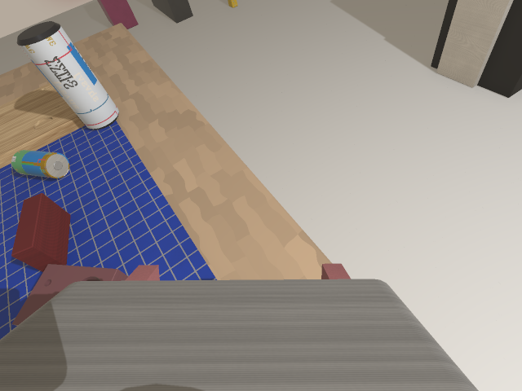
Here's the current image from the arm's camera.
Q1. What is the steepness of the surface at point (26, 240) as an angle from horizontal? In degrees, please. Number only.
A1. 0

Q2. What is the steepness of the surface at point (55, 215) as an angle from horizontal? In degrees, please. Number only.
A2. 90

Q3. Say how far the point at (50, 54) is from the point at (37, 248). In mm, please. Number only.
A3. 237

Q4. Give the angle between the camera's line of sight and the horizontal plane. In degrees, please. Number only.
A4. 51

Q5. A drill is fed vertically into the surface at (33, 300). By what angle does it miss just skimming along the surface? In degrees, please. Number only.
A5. 90

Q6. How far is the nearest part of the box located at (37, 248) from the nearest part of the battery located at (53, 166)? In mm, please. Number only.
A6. 67

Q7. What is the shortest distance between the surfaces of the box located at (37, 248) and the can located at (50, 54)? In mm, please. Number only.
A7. 155

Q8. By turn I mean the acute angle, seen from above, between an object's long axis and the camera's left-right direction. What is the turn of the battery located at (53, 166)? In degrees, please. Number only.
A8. 16

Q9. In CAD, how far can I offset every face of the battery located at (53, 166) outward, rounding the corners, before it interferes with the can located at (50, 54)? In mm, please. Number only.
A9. 67

